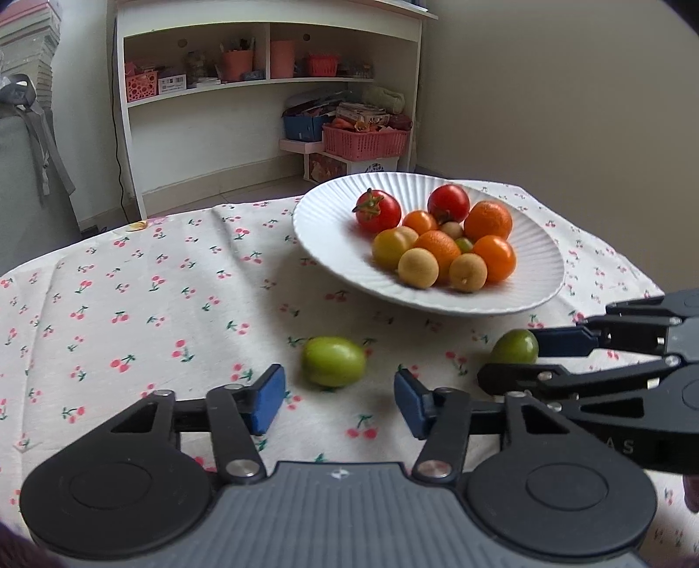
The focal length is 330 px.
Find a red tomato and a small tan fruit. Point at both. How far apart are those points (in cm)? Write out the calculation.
Red tomato: at (448, 204), depth ≈ 25.9 cm
Small tan fruit: at (467, 271), depth ≈ 19.4 cm
Offset across the image ≈ 6.4 cm
Depth offset = 25.9 − 19.4 = 6.5 cm
Distance = √(offset across the image² + depth offset²) = √(6.4² + 6.5²) = 9.1 cm
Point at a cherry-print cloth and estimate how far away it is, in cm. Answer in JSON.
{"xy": [188, 304], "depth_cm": 20.7}
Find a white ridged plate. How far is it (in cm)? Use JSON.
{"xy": [326, 227], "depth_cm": 23.9}
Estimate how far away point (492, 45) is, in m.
0.76
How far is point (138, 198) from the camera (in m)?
0.68
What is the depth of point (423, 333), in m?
0.20
